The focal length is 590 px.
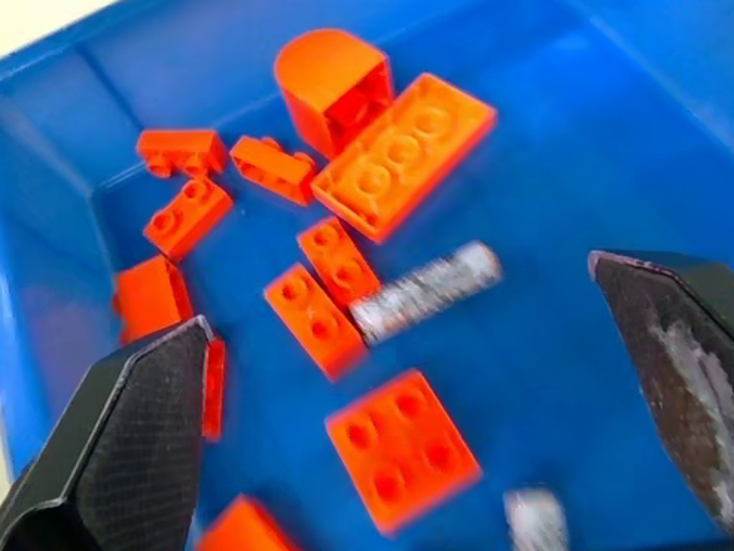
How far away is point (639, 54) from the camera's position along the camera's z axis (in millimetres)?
206

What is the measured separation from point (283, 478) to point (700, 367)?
4.67 inches

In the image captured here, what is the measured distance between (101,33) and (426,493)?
0.173 m

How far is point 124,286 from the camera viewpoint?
19.2 cm

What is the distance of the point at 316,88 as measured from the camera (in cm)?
18.7

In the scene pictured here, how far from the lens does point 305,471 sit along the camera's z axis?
0.535ft

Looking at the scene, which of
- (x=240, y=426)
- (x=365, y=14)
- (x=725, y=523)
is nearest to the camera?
(x=725, y=523)

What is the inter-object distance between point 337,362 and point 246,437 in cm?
3.4

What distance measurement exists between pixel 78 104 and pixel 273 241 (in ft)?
0.275

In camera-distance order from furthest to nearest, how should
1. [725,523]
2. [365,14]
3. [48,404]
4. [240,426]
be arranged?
[365,14] > [240,426] > [48,404] > [725,523]

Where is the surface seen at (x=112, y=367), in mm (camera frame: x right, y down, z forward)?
(-33, 12, 74)

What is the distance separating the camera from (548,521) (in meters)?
0.146

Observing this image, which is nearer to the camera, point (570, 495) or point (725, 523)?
point (725, 523)

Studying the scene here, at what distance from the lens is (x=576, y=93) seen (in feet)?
0.696

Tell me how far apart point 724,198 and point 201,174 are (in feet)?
0.563

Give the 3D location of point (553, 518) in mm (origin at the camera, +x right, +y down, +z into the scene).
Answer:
(46, 60, 146)

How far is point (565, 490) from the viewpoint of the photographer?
156 millimetres

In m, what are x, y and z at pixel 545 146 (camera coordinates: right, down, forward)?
(0.061, -0.045, 0.205)

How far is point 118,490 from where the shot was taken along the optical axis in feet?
0.217

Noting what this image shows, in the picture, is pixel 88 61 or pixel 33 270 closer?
pixel 33 270

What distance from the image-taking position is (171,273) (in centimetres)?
19.1

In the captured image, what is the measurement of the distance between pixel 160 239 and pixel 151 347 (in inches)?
5.04

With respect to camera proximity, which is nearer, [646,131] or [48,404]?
[48,404]
